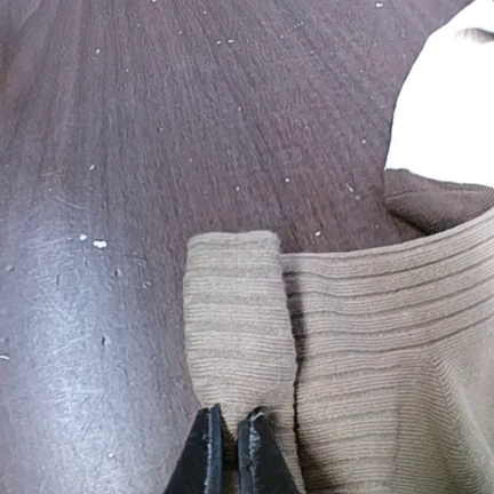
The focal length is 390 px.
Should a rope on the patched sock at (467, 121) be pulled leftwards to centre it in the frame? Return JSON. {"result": "yes"}
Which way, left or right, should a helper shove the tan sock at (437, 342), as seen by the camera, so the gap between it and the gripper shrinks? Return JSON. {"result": "left"}
